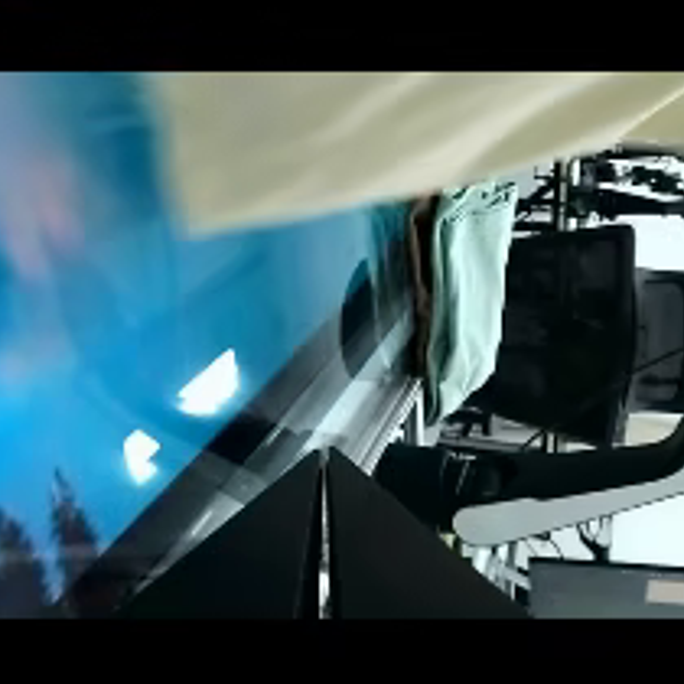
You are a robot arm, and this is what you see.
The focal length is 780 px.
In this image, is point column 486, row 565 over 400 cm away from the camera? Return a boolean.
False

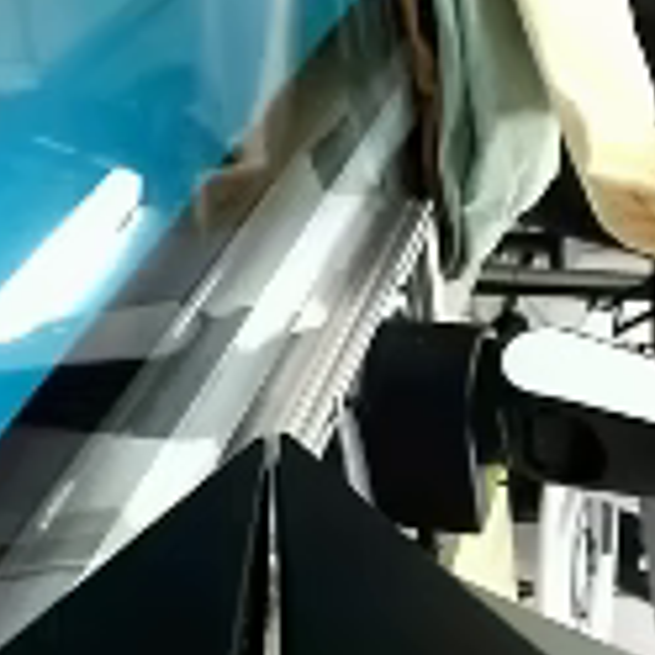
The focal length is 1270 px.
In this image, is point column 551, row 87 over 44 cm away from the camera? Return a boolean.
True

